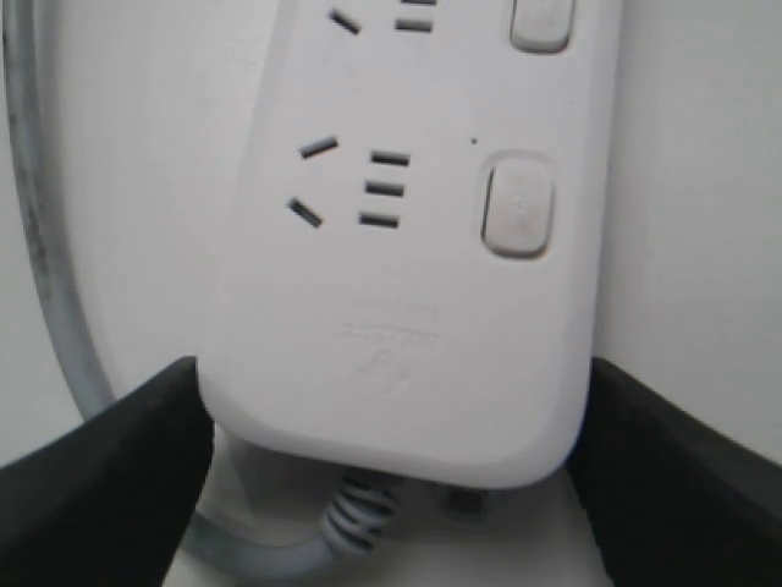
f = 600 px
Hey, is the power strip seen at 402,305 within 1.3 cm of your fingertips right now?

No.

